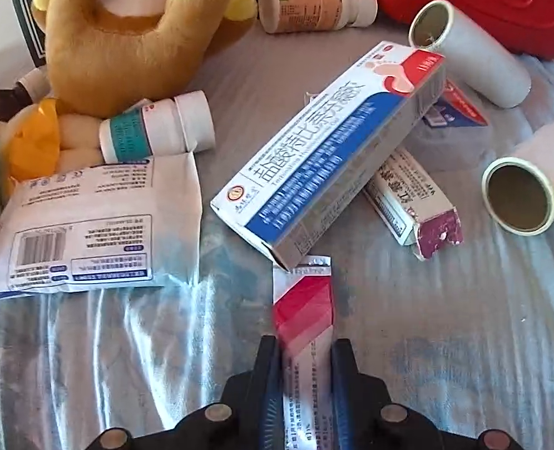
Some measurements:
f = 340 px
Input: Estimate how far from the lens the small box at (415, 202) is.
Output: The camera is 0.145 m from the small box at (415, 202).
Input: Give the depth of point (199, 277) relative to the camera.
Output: About 0.141 m from the camera.
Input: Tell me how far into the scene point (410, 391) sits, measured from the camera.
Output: Close to 0.114 m.
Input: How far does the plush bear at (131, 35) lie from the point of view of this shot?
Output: 0.145 m or so.
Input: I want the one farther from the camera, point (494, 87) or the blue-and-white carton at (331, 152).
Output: Point (494, 87) is more distant.
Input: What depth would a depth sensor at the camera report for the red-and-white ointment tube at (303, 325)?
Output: I'd estimate 0.119 m.
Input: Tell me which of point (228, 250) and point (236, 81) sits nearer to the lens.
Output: Point (228, 250).
